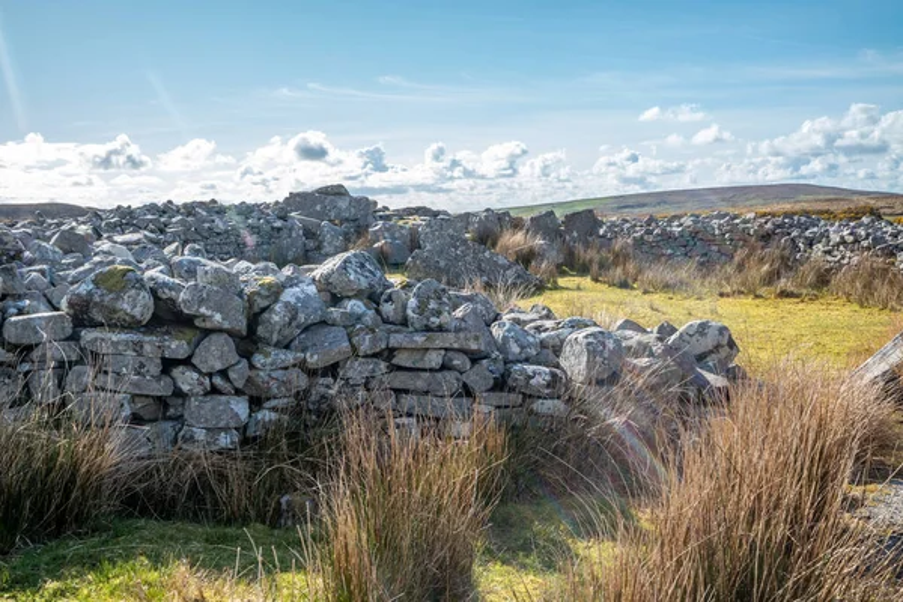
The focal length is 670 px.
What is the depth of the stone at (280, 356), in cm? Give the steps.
Edges: (251, 355), (300, 362)
Physical size ≈ 30.3 cm
Size in the image = √((300 − 251)² + (362 − 355)²) = 49 px
Depth = focal length × physical size / size in the image = 670 × 30.3 / 49 = 414.3 cm
